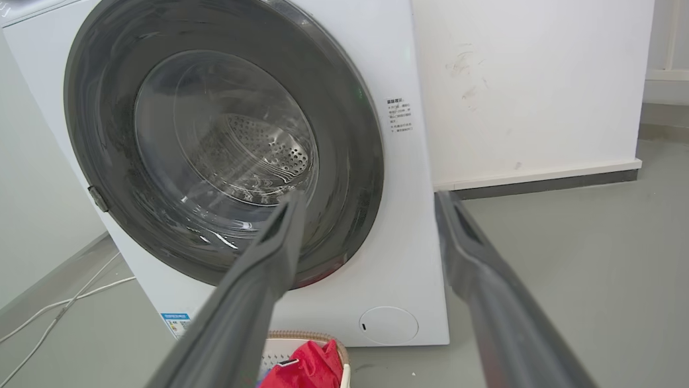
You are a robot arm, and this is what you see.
(1) What depth does the camera see the door @ (110,113) at?
a: 39.3 in b: 19.6 in
Solution: b: 19.6 in
(2) i need the depth for the spot at pixel (282,252)
a: 6.5 in b: 2.1 in c: 1.2 in d: 3.7 in
Solution: d: 3.7 in
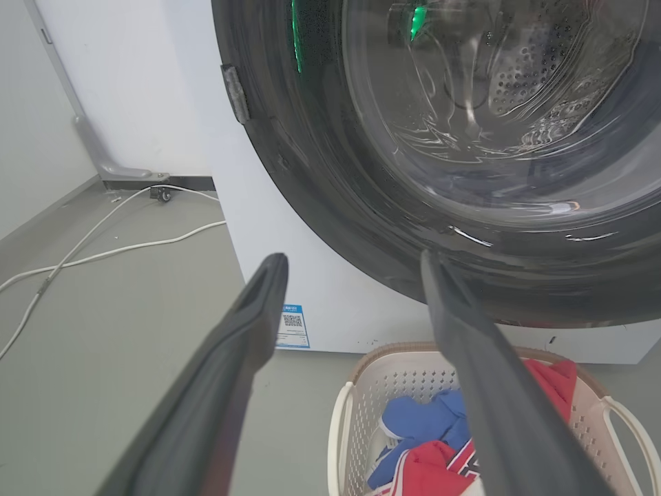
(3) What depth does the camera see the small blue label @ (293,326) at?
a: 34.7 in b: 21.1 in c: 12.9 in
Solution: b: 21.1 in
(4) i need the depth for the spot at pixel (536,43)
a: 91.9 in b: 45.8 in c: 22.8 in d: 11.4 in
Solution: d: 11.4 in
